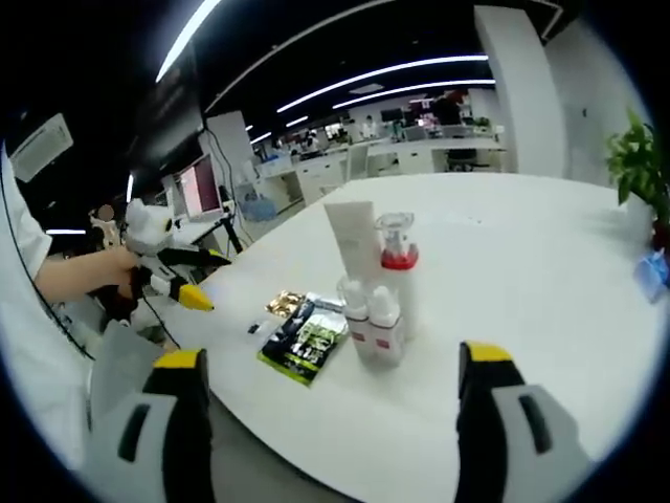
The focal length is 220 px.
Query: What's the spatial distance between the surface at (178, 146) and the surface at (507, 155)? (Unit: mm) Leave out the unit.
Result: 3151
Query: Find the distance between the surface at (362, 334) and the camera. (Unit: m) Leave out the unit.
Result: 0.233
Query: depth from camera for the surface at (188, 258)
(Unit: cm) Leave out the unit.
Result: 30.6
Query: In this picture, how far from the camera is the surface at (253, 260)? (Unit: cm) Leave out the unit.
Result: 63.5
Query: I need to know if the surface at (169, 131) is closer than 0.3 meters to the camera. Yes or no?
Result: No
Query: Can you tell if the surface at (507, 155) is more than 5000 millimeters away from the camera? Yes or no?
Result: No
